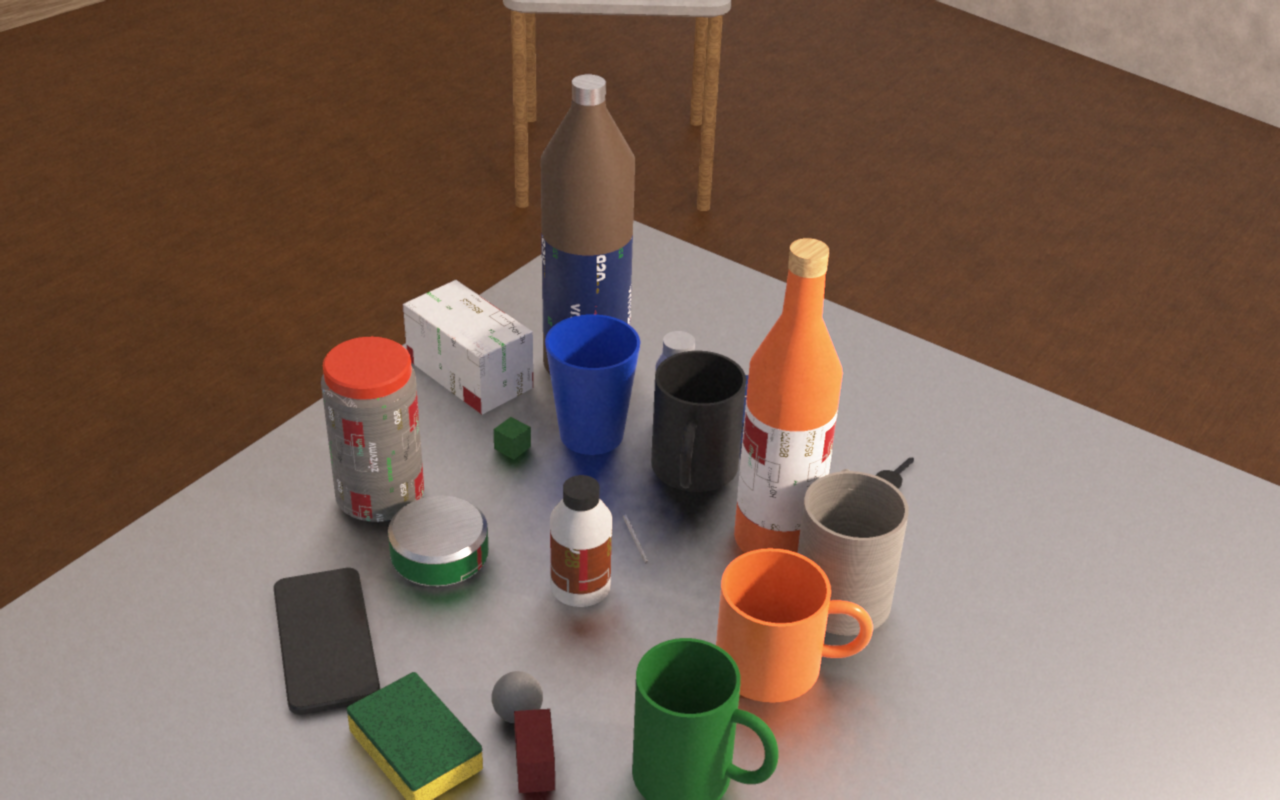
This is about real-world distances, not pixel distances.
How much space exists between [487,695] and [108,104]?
8.821 feet

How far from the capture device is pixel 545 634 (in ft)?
4.116

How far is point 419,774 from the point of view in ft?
3.627

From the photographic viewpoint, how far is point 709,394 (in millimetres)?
1429

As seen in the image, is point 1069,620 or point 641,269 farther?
point 641,269

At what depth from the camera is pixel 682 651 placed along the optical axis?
1.116 m

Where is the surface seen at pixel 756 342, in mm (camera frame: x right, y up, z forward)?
(122, 60, 1590)

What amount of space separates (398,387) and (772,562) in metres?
0.345

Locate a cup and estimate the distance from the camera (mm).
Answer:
(592, 390), 1378 mm

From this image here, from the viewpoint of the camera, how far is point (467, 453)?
1.434 meters

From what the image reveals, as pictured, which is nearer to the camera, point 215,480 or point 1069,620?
point 1069,620

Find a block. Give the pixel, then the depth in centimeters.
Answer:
(534,750), 111.6 centimeters

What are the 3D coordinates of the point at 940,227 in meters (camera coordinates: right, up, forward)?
(0.625, 0.359, 3.160)

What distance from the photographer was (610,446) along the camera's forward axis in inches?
56.64

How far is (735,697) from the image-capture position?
1.070m

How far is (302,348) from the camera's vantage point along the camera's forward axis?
2.759 m

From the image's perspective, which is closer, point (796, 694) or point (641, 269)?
point (796, 694)

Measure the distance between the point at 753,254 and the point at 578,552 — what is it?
74.10 inches

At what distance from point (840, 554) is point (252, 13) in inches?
123.09
